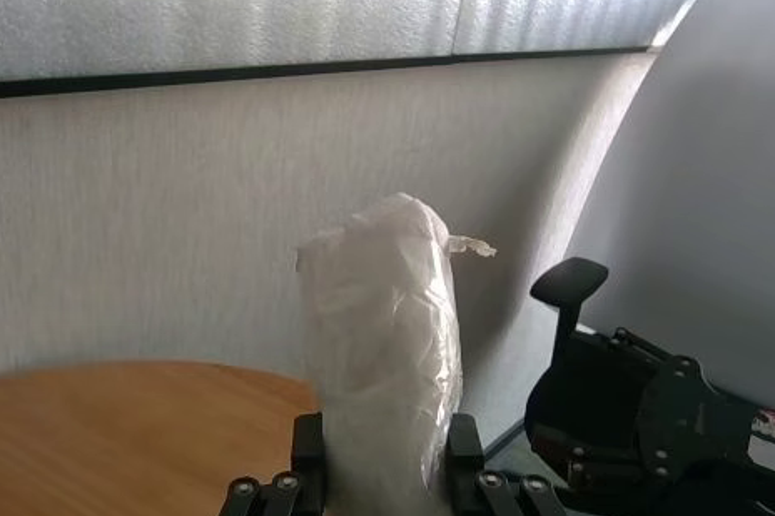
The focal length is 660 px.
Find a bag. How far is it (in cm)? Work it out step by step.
Location: (381, 369)
Endpoints: (308, 373), (461, 373)
Apparent span = 461 - 308 = 153 px
True span: about 4.1 cm
Depth = focal length * true span / apparent span = 660 * 4.1 / 153 = 17.7 cm
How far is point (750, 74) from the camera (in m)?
1.109
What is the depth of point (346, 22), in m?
0.650
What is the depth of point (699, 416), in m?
0.364
